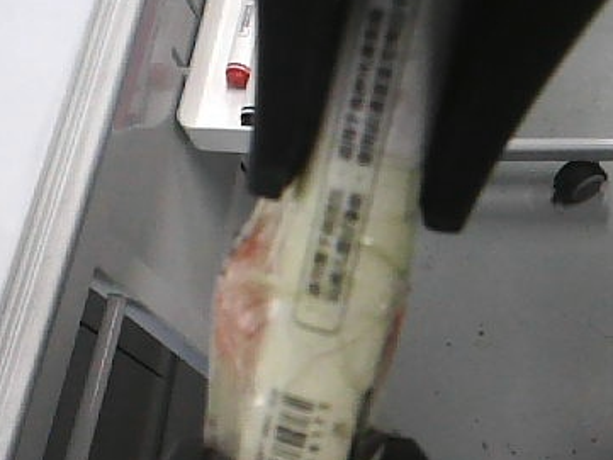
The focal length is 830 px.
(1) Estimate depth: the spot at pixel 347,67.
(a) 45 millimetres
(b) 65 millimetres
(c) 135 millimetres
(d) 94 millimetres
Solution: (d)
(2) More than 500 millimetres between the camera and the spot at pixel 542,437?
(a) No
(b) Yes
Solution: (b)
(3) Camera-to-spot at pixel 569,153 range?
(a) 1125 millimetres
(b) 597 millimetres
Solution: (a)
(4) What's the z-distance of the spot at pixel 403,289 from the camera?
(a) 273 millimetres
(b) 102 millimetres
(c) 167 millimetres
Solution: (b)
